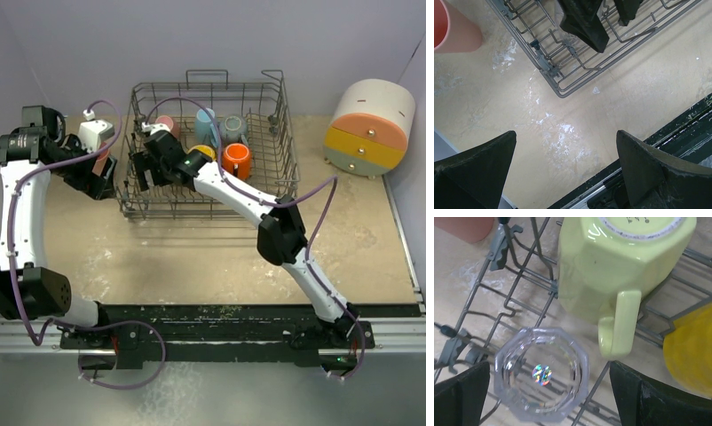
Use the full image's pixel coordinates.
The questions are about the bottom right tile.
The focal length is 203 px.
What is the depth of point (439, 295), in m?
0.288
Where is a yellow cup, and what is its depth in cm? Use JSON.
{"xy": [691, 351], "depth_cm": 15.5}
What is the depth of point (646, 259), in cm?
10.0
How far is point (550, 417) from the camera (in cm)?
13.3
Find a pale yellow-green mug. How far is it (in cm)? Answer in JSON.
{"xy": [618, 263], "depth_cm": 10.6}
